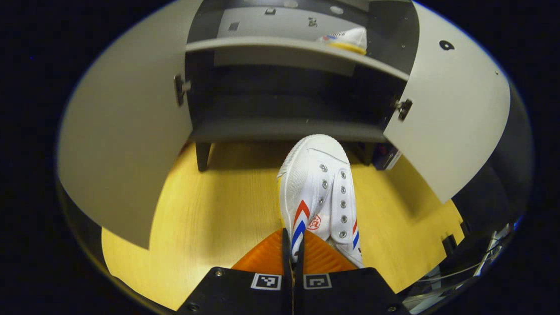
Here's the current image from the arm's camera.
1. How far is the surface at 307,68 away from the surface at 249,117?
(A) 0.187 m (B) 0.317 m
B
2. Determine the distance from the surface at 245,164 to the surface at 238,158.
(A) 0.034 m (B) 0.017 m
A
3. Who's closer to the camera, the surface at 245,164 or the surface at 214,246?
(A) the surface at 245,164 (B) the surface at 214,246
B
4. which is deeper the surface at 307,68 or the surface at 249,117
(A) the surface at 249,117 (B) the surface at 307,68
B
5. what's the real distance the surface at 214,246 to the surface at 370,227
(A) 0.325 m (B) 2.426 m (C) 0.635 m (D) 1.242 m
A
